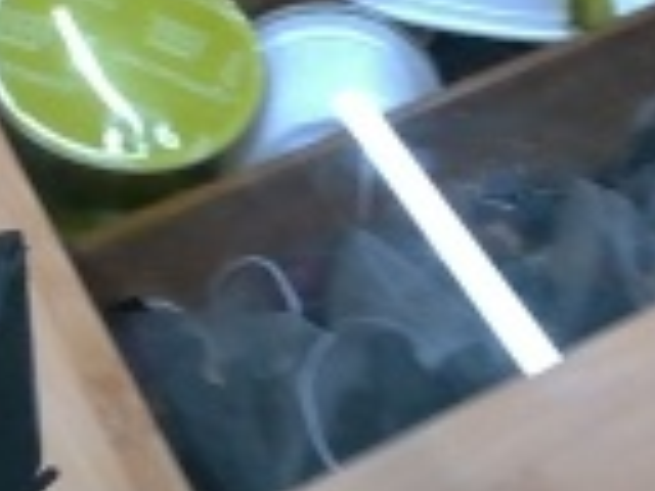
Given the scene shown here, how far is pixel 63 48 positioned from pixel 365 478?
0.321 ft

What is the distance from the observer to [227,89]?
0.206 metres

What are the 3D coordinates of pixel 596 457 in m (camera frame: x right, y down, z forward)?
(0.037, 0.029, 0.153)

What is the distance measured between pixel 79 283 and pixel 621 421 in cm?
7.9

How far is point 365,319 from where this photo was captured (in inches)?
6.71

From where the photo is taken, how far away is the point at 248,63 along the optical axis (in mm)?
211

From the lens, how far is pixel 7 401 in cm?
8.8

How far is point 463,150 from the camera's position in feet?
0.660

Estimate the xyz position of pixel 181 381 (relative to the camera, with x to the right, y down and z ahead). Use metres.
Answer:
(-0.022, 0.020, 0.170)

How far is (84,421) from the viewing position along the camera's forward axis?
15.0 cm

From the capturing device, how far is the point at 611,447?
6.05 inches

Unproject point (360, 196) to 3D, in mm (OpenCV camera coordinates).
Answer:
(6, -9, 194)

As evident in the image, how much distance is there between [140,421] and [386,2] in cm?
11.4

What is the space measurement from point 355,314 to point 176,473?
39 mm

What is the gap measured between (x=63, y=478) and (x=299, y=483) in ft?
0.108

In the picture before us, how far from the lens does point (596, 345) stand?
0.162 m

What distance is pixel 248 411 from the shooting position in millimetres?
167
